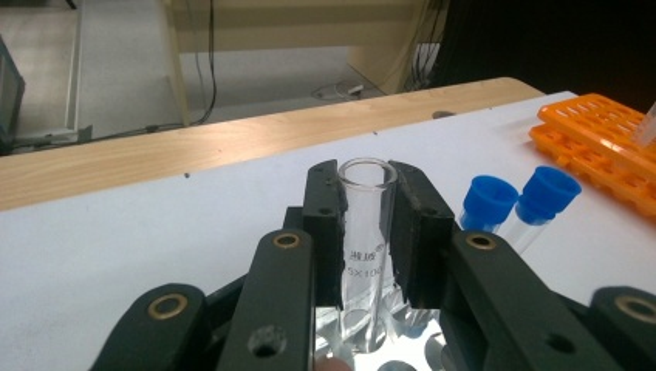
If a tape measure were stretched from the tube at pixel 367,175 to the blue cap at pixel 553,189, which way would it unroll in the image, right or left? right
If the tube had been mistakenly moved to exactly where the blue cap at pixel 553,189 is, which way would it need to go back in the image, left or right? left
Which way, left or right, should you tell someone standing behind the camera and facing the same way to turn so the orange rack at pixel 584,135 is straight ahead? right
